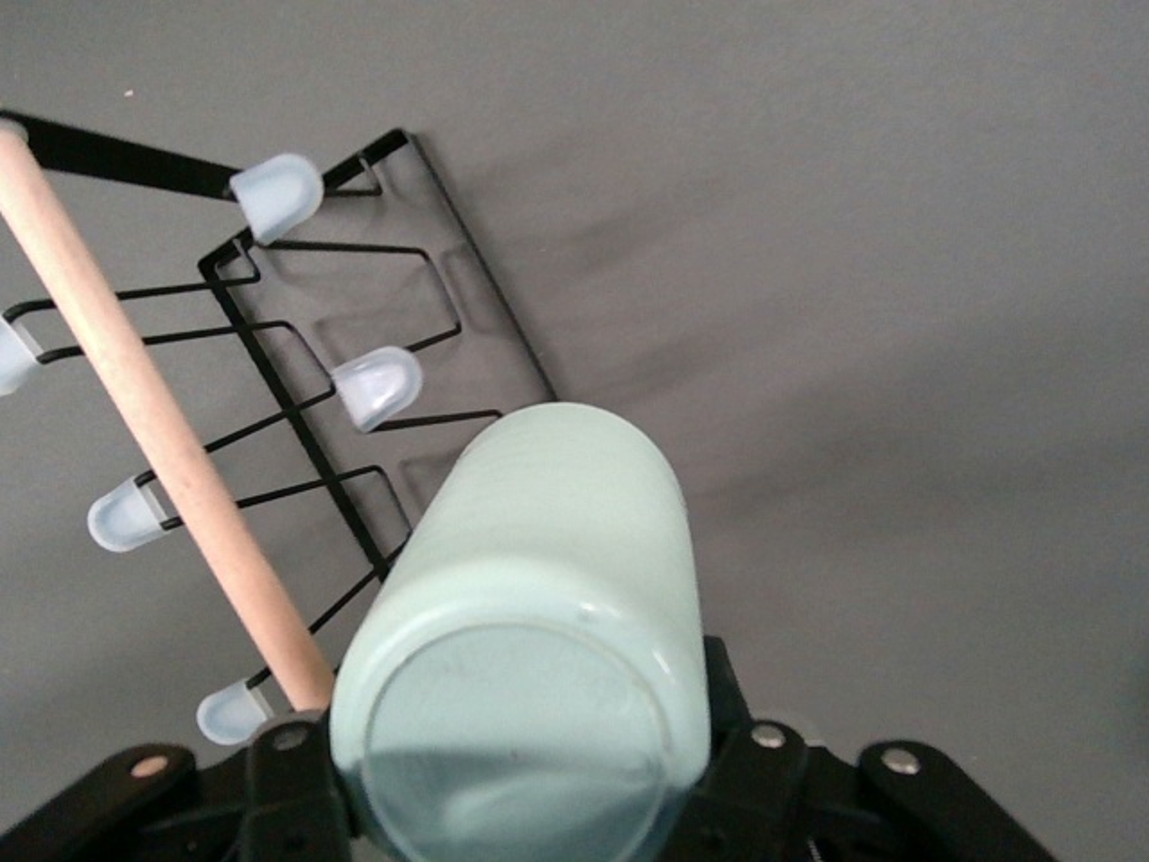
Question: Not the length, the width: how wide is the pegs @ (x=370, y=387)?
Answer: To fit around the pegs @ (x=370, y=387), the fingers should spread 26 mm.

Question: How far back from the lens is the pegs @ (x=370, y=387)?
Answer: Seen from the camera, the pegs @ (x=370, y=387) lies at a depth of 202 mm.

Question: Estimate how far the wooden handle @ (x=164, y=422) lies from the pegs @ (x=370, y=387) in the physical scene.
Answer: The distance of the pegs @ (x=370, y=387) from the wooden handle @ (x=164, y=422) is about 55 mm.

